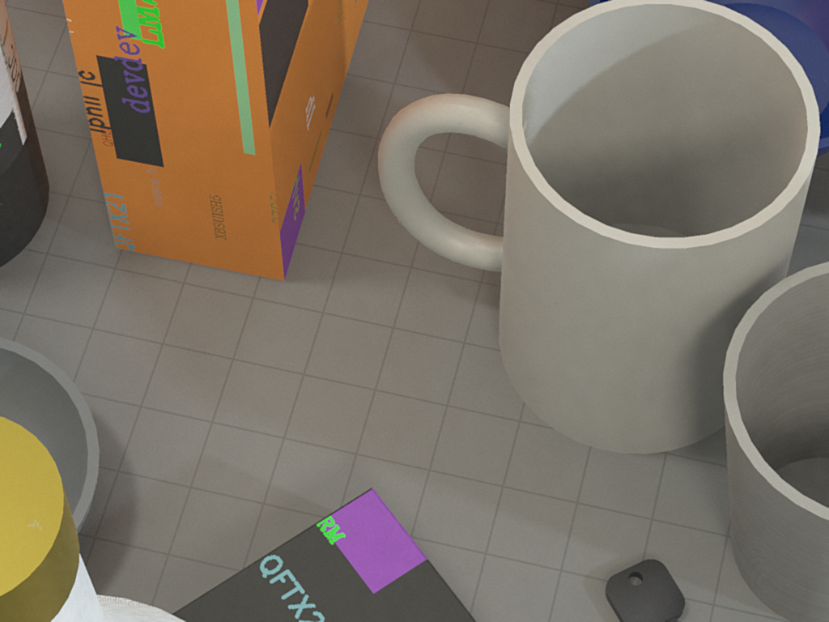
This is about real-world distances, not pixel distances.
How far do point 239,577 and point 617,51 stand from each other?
0.556ft

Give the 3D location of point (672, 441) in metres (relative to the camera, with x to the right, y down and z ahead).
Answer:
(0.072, 0.036, 0.657)

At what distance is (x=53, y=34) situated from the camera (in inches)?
29.01

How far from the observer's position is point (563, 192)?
0.67 metres

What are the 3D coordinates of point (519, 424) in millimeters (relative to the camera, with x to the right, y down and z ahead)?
(30, 32, 666)

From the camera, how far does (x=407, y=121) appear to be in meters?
0.62

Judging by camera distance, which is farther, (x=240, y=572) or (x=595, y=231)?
(x=240, y=572)

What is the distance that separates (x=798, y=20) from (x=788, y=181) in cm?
13.0

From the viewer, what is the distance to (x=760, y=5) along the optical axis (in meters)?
0.74

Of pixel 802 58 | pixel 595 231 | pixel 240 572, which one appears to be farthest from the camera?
pixel 802 58

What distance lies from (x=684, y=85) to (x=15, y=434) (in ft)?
1.12

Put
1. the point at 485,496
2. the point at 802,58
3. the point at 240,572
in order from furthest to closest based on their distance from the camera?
1. the point at 802,58
2. the point at 485,496
3. the point at 240,572

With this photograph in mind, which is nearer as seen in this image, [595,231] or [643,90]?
[595,231]

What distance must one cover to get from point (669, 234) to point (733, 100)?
0.07m

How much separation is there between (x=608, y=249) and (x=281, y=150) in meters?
0.11

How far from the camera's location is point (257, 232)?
0.67 m

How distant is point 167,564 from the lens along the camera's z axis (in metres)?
0.65

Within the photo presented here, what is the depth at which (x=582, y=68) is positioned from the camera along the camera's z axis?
2.038 ft

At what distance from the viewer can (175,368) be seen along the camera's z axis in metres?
0.68

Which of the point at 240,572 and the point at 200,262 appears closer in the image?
the point at 240,572

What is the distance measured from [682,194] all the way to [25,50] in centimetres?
21.1

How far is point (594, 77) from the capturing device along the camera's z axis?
0.63 metres

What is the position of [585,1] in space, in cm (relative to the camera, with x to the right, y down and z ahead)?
(5.4, -9.7, 74.2)
